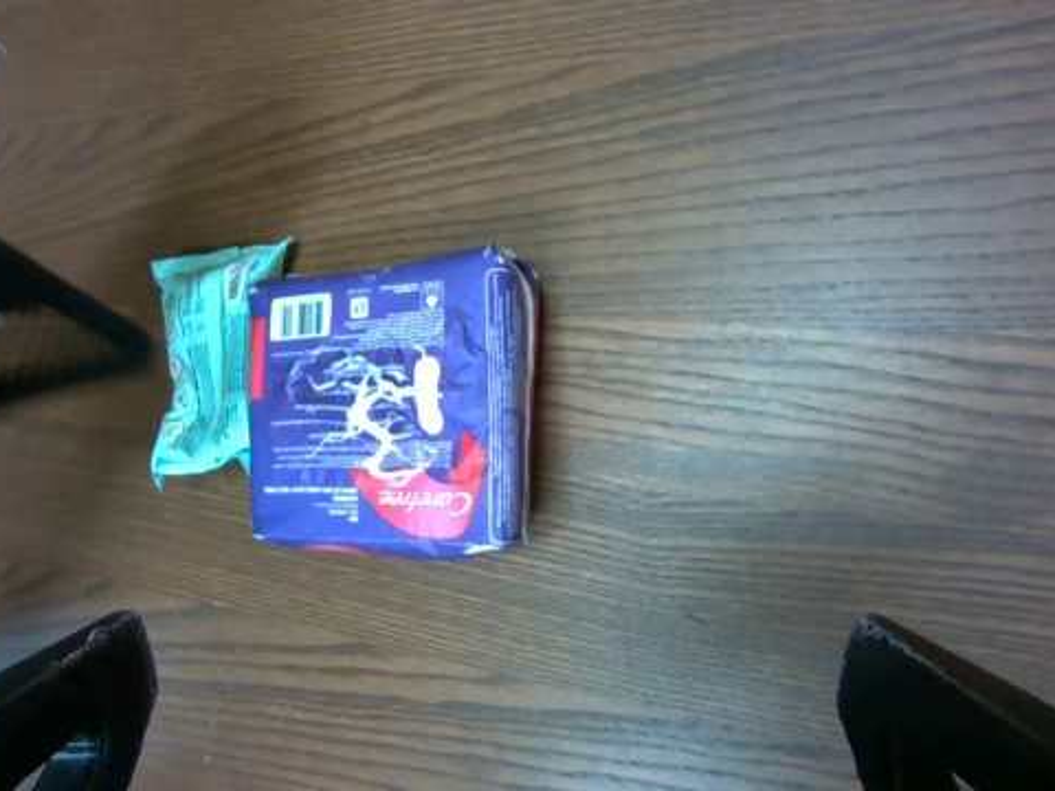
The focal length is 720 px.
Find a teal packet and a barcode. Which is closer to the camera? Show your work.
Teal packet: pixel (203, 438), depth ≈ 37.0 cm
Barcode: pixel (302, 315), depth ≈ 31.1 cm
Comparison: 31.1 < 37.0
Closer: barcode
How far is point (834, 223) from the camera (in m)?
0.285
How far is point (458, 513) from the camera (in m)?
0.277
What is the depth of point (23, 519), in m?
0.456
